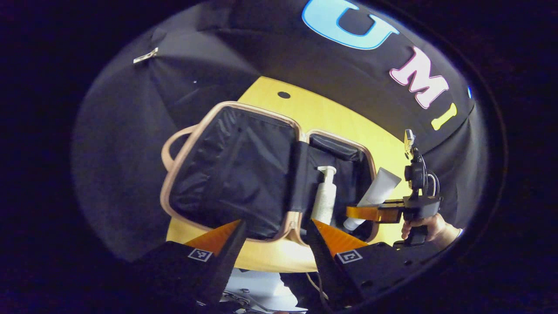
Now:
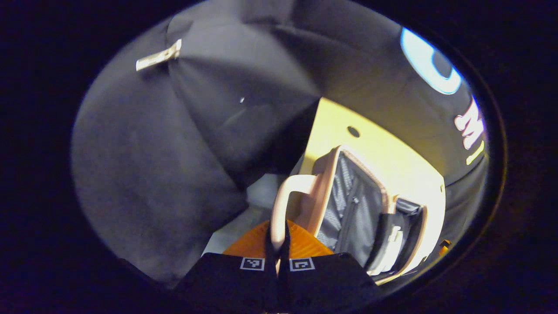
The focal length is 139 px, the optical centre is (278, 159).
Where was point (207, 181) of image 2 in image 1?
hidden
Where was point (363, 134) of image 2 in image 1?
[294, 96]
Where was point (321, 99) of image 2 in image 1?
[260, 77]
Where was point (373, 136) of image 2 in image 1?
[305, 98]
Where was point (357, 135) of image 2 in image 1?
[287, 97]
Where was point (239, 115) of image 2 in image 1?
[194, 93]
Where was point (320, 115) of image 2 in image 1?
[253, 86]
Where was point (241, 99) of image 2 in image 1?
[194, 81]
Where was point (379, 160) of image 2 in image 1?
[309, 116]
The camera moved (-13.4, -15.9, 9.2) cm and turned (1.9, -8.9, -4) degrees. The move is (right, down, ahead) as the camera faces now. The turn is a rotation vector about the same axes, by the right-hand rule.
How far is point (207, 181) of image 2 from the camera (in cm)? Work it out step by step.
Same point in image 1: hidden, so can't triangulate
Depth by eye ≈ 39.6 cm
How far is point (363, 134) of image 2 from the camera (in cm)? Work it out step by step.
Same point in image 1: (294, 96)
Lens distortion: too large to triangulate
Depth by eye ≈ 41.9 cm
